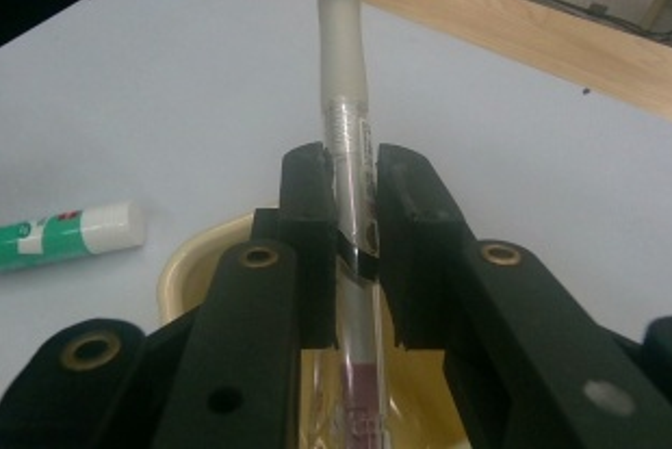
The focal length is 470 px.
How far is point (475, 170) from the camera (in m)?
0.276
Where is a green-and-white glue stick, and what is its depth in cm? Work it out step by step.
Location: (20, 246)
Edges: (42, 219), (51, 262)
Size in pixels = √((51 − 42)² + (262 − 219)²) = 44 px
Real size ≈ 2.3 cm
Distance from the camera = focal length × real size ÷ size in pixels = 470 × 2.3 ÷ 44 = 24.6 cm
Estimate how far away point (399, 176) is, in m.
0.093
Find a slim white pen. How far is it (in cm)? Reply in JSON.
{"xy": [345, 107], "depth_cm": 10.4}
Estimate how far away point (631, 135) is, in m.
0.279
